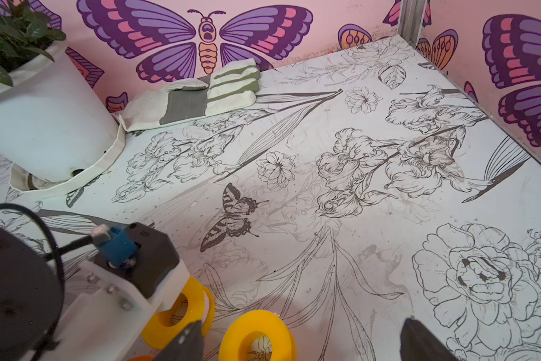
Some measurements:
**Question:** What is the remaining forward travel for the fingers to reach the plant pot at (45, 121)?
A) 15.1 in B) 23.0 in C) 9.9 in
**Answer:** C)

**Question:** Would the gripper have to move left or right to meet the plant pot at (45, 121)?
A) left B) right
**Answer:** A)

